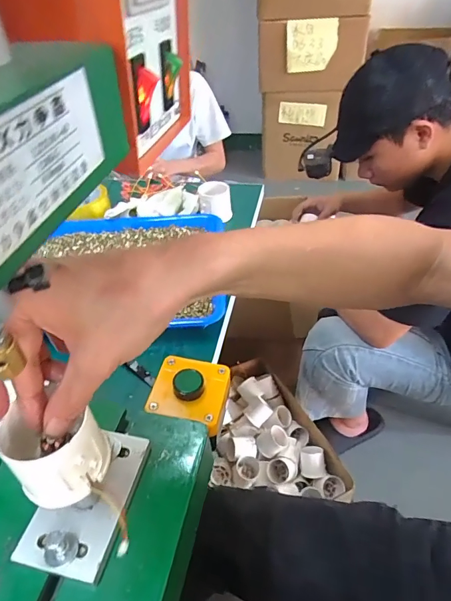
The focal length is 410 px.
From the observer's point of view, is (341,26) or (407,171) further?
(341,26)

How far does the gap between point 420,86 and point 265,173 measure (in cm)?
166.3

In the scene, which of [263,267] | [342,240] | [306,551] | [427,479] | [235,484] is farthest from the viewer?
[427,479]

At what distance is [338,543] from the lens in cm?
48.3

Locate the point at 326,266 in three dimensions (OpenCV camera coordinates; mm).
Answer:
(70, -23, 279)

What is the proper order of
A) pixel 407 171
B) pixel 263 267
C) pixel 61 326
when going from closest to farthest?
pixel 61 326, pixel 263 267, pixel 407 171

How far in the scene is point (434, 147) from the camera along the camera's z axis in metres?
0.69

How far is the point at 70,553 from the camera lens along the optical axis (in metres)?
0.27

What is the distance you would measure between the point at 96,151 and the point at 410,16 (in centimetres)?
235.2

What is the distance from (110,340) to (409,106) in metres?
0.65

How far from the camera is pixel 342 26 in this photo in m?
1.59

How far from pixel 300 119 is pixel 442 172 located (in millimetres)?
1373

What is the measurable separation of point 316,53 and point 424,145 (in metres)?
1.29

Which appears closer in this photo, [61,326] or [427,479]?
[61,326]

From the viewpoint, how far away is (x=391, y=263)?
0.30 metres

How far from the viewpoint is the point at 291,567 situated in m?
0.52

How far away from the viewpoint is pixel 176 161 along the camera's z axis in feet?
4.54

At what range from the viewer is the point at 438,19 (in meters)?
2.09

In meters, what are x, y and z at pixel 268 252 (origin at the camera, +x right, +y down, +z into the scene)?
(0.026, -0.029, 0.243)

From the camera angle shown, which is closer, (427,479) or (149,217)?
(149,217)

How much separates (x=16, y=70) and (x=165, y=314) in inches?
4.73

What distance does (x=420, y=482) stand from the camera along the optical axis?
47.65 inches

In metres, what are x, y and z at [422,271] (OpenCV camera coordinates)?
(0.150, -0.022, 0.308)
